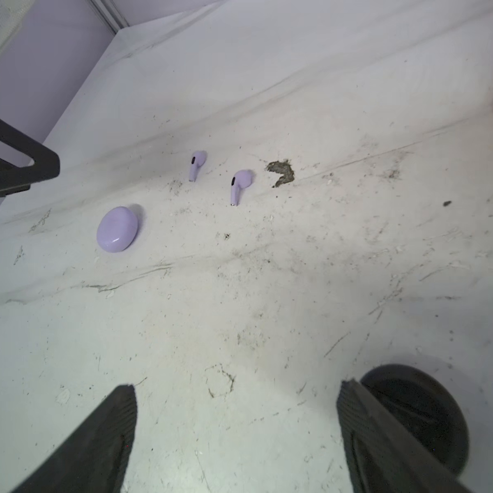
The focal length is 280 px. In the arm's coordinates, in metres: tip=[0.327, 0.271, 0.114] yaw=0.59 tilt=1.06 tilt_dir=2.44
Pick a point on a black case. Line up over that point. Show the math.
Black case: pixel (420, 405)
Where the gripper would land: (301, 402)
Error right in the image ≈ 0.062 m
Error up in the image ≈ -0.003 m
Image right, in the arm's axes = (cos(yaw), sin(yaw)) = (cos(0.59), sin(0.59)) = (0.831, 0.556)
Image up, in the arm's axes = (-sin(yaw), cos(yaw)) = (-0.556, 0.831)
Move = error right × image right + error up × image up = 0.062 × (0.831, 0.556) + (-0.003) × (-0.556, 0.831) = (0.053, 0.032) m
Target = tip + move = (0.327, 0.271) + (0.053, 0.032) = (0.380, 0.303) m
Length of the move = √(0.053² + 0.032²) = 0.062 m
Lined up before the move (within 0.02 m)? 0.062 ≥ 0.02, so no
